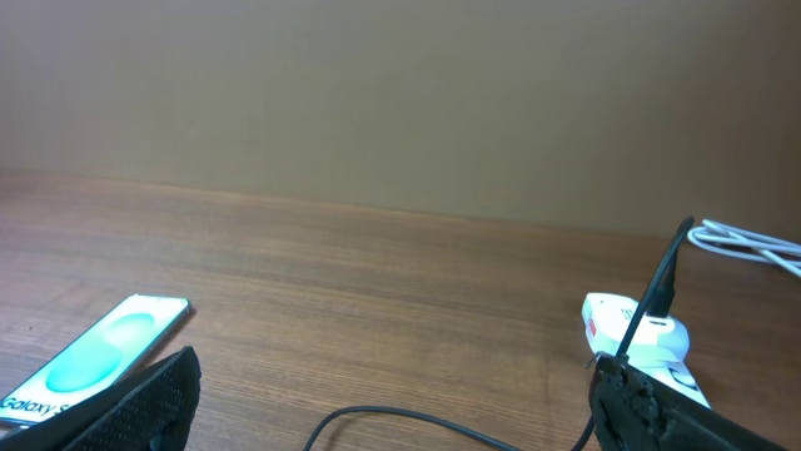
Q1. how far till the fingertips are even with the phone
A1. 0.195 m.

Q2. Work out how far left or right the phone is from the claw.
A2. Left: 0.243 m.

